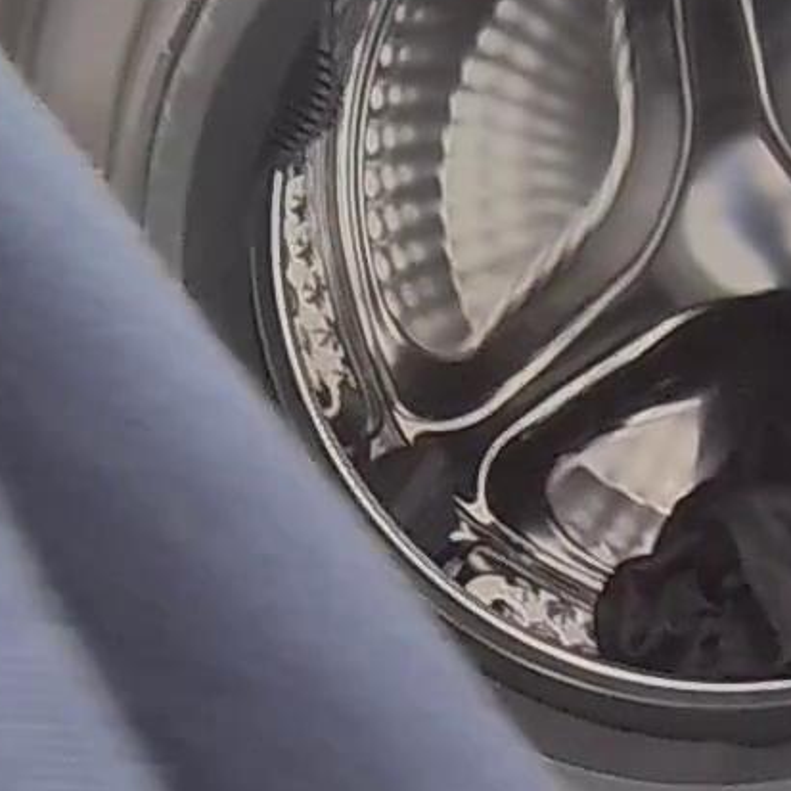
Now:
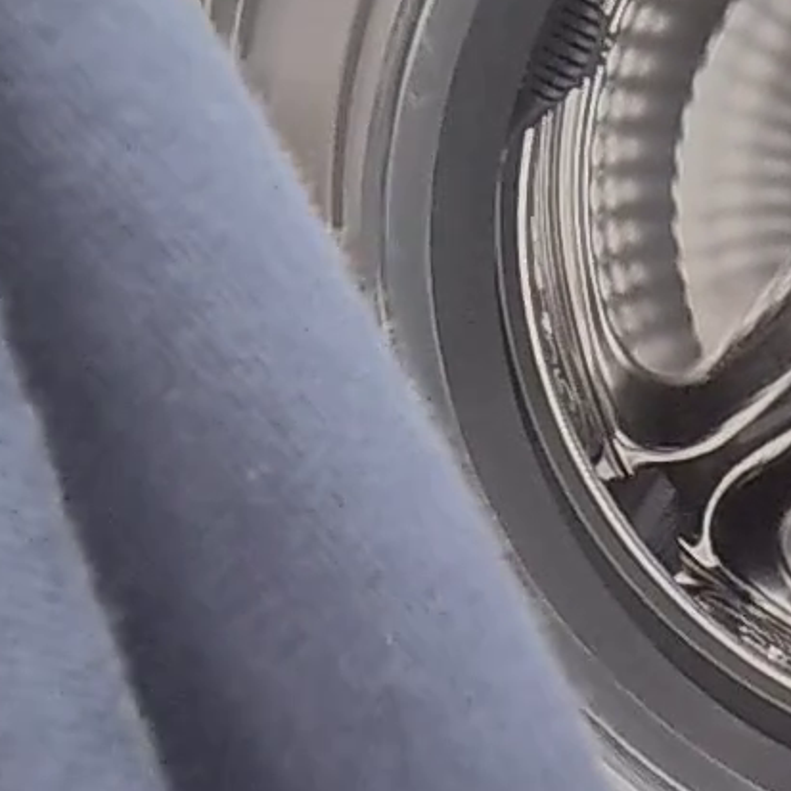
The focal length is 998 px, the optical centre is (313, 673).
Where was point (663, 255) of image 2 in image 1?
[434, 237]
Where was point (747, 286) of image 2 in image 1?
[516, 267]
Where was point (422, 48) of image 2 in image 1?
[177, 114]
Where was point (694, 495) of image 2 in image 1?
[467, 458]
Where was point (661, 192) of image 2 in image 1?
[431, 176]
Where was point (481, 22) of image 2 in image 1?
[226, 92]
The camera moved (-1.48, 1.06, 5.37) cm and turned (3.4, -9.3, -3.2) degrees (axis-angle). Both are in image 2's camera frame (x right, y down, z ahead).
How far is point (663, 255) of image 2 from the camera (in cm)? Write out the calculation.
Same point in image 1: (434, 237)
Lens distortion: too large to triangulate
Depth ≈ 50.0 cm
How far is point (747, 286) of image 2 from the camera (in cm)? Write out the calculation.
Same point in image 1: (516, 267)
Lens distortion: too large to triangulate
Depth ≈ 47.4 cm
